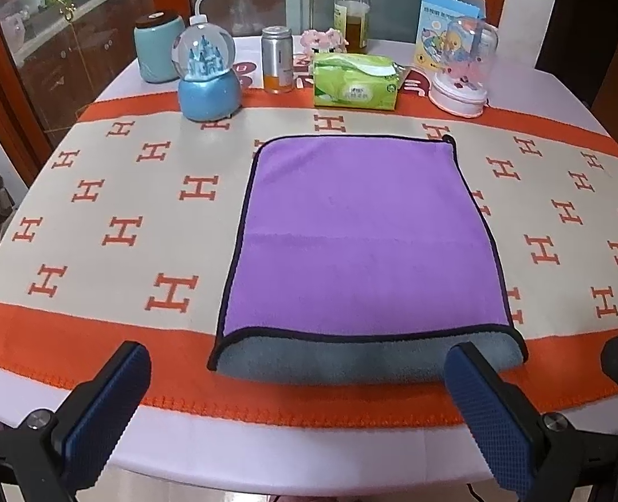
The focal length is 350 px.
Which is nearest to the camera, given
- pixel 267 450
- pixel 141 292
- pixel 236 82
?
pixel 267 450

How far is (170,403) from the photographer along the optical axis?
27.4cm

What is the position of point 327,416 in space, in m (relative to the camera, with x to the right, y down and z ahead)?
(0.017, 0.139, 0.274)

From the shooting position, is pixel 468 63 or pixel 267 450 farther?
pixel 468 63

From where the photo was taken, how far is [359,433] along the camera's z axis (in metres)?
0.27

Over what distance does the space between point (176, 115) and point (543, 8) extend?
0.96 metres

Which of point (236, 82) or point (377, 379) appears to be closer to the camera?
point (377, 379)

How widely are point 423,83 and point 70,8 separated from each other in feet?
3.20

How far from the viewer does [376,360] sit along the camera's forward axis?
0.967 ft

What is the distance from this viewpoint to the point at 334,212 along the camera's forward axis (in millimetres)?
399

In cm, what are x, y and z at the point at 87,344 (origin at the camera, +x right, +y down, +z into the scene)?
(-22.4, 9.7, 29.9)

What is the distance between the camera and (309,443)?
0.856ft

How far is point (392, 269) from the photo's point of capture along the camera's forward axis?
0.36 metres

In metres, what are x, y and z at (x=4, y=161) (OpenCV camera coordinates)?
(-1.234, -0.361, 1.001)

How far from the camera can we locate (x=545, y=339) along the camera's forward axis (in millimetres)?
312

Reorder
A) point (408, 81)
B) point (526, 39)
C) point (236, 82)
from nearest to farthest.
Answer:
point (236, 82), point (408, 81), point (526, 39)

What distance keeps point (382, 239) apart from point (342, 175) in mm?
107

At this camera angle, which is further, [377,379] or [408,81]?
[408,81]

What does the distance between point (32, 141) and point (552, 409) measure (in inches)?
63.27

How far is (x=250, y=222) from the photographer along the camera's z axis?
390 mm

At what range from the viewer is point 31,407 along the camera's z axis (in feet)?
0.82

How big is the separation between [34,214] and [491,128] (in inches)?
29.62

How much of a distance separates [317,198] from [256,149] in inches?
5.11
